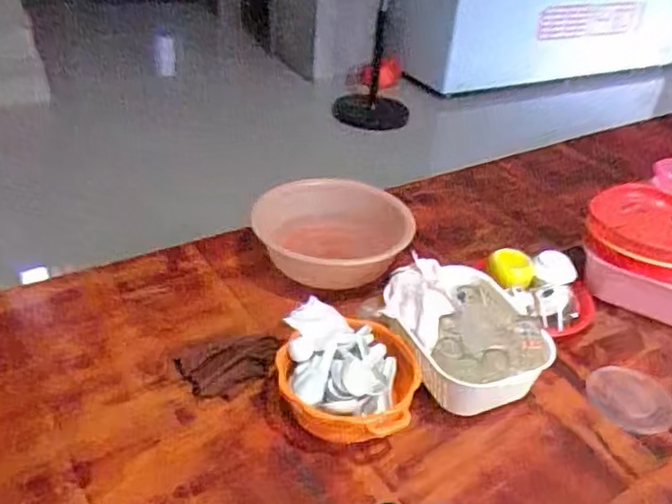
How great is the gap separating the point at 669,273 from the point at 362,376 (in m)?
0.679

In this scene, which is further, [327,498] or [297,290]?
[297,290]

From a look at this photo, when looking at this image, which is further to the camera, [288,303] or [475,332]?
[288,303]

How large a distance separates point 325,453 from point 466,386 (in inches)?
9.34

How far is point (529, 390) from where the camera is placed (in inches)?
40.26

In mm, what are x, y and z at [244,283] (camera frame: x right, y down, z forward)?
(-182, 64, 1237)

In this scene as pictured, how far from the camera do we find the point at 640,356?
1125mm

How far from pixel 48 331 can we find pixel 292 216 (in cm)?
54.8

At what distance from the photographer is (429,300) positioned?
41.18 inches

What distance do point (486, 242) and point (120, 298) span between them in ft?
2.642

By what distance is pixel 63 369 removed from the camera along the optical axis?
1.037 m

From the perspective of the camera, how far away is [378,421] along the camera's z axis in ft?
2.880

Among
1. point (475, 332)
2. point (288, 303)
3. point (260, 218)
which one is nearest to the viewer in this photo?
point (475, 332)

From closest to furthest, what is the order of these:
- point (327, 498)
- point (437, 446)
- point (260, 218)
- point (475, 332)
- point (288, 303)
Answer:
point (327, 498) < point (437, 446) < point (475, 332) < point (288, 303) < point (260, 218)

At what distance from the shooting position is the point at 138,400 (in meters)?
0.983

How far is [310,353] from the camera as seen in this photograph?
0.993 m

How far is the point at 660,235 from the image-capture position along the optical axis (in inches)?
49.08

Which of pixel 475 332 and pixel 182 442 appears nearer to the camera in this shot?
pixel 182 442

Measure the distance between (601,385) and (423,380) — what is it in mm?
355

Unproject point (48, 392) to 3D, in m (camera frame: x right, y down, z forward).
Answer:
(-0.451, 0.221, 0.994)

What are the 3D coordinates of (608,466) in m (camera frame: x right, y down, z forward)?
(0.419, 0.331, 0.920)

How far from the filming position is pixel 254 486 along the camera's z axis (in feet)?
2.819

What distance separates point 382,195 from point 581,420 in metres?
0.625
